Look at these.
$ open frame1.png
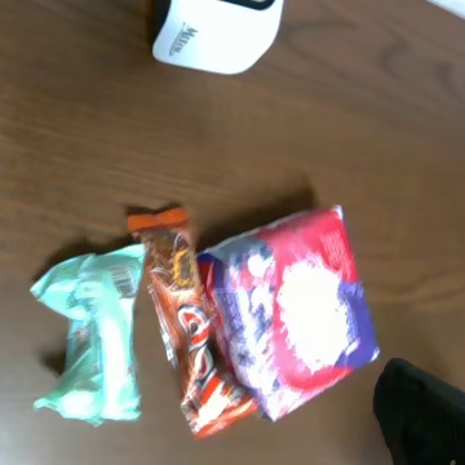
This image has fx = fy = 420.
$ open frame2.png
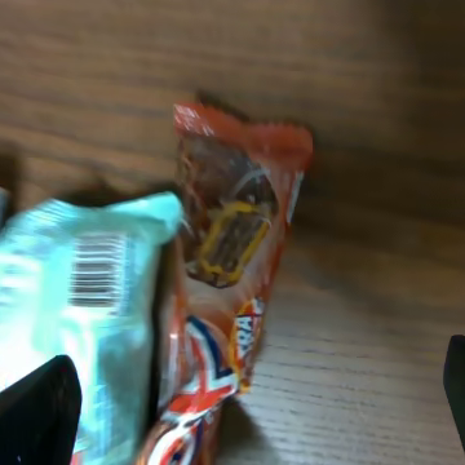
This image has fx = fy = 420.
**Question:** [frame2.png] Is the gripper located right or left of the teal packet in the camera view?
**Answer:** right

